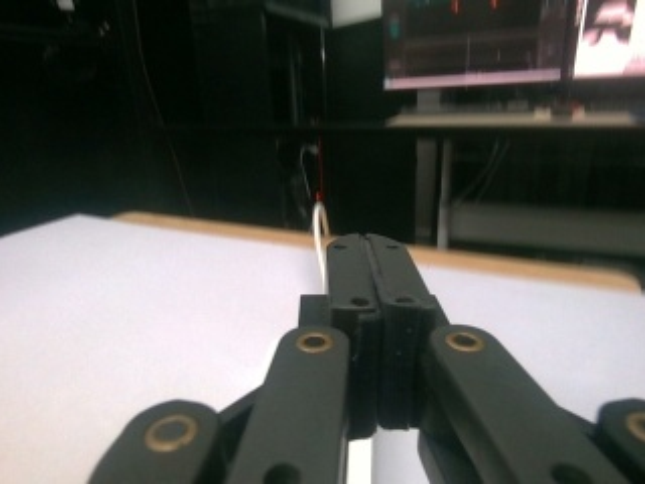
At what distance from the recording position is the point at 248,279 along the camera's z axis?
1.533 ft

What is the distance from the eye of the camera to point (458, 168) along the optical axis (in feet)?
6.787

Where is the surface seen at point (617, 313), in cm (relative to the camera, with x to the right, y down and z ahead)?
(24.9, 6.0, 37.3)

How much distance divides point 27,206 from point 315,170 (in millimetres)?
1401

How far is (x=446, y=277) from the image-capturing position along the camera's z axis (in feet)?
1.492

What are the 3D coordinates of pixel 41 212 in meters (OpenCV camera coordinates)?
(-0.888, -0.093, 1.359)

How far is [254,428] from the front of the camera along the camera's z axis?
53 millimetres

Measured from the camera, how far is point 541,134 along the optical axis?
1.072 m

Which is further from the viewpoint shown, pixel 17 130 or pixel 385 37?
pixel 385 37

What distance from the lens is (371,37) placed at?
2.021 meters

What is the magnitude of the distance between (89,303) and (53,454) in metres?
0.206

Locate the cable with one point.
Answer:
(321,226)

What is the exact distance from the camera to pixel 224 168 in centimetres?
183.9

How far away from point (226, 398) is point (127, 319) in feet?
0.510

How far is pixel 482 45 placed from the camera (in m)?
1.566

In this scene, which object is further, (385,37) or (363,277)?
(385,37)

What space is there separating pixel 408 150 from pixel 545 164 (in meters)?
0.600

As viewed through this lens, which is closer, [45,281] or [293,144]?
[45,281]
